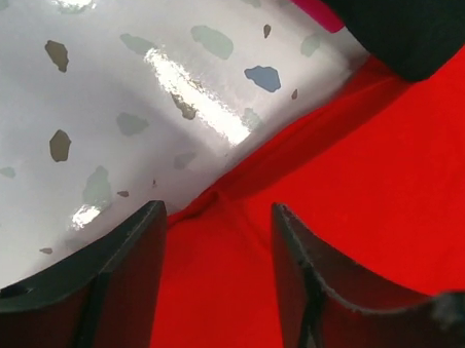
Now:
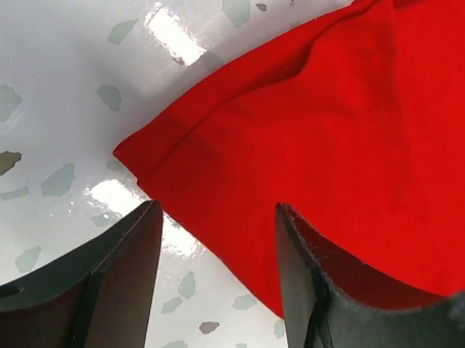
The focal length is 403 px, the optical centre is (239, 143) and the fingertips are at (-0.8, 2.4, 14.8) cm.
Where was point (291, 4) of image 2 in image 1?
[153, 186]
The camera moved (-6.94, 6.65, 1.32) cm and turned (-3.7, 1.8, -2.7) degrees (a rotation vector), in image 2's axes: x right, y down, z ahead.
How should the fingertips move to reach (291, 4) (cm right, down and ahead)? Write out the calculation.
Match in image 1: (153, 186)
Lens distortion: small
Corrected for the turn = (153, 186) rotated by (3.7, -1.8, 2.7) degrees = (139, 156)
Shift in x = 139 - 291 = -152 px
Pixels from centre = 139 - 239 = -100 px
Depth = (focal length × move right - pixels from centre × move ahead) / shift = (403 × (-6.94) - (-100) × 1.32) / (-152) = (-2796.82 - (-132)) / (-152) = -2664.82 / (-152) = 17.5 cm
Right of the camera = (x - centre x) × depth / focal length = (291 - 239) × 17.5 / 403 = 2.3 cm
Down from the camera = (y - centre y) × depth / focal length = (4 - 143) × 17.5 / 403 = -6.0 cm
Offset = (right, down, depth) - fingertips = (2.3, -6.0, 17.5) - (-0.8, 2.4, 14.8) = (3.1, -8.4, 2.7) cm
Between the fingers? no
